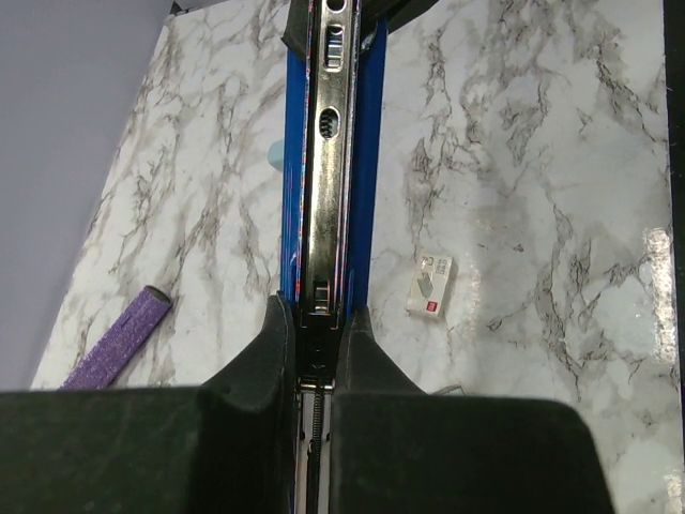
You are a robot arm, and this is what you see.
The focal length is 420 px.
The difference in camera distance, point (626,167) minus the channel @ (324,161), is 8.6 inches.
In the real scene, the channel @ (324,161) and point (103,214) are separated by 24.0 inches, point to point.
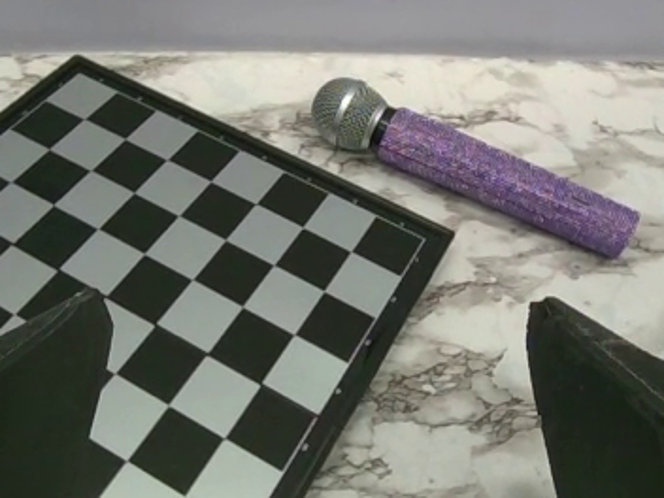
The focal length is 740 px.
In the real scene, point (325,246) and the chessboard @ (208,310) are separated by 3.4 inches, point to point.
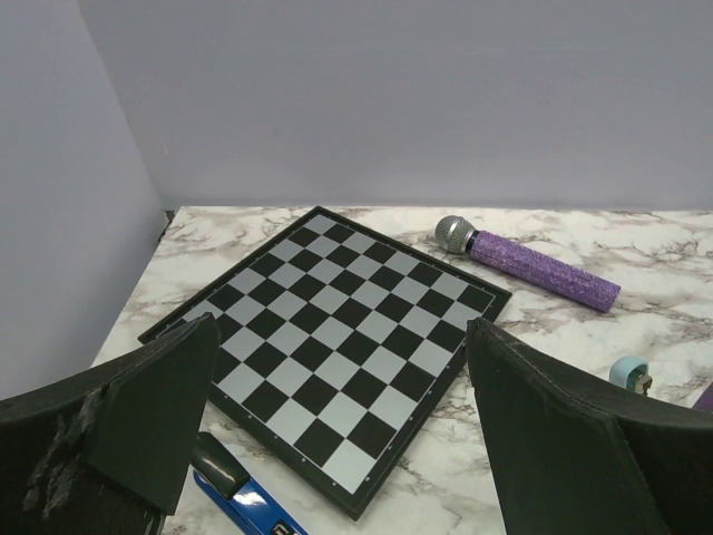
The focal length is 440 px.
In the real scene, the chessboard @ (335,336) and the purple glitter microphone @ (529,264) are separated by 10.4 inches, point to point.
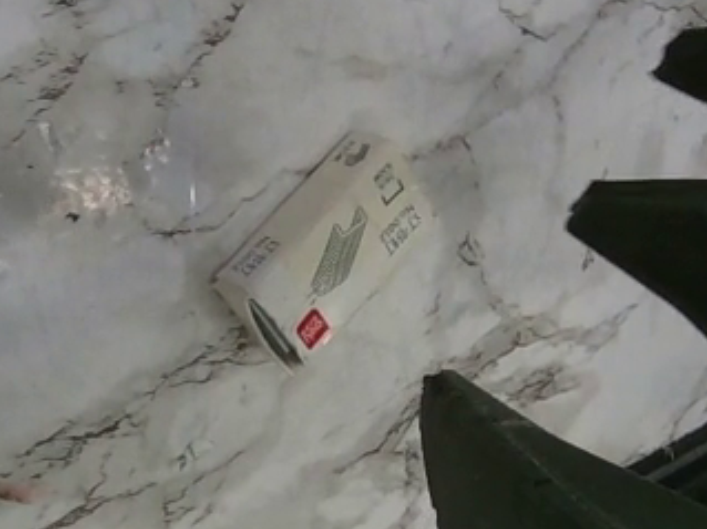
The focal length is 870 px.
In the real scene, the staple box @ (329,251) and point (255,149) are separated by 1.2 inches, point to point.
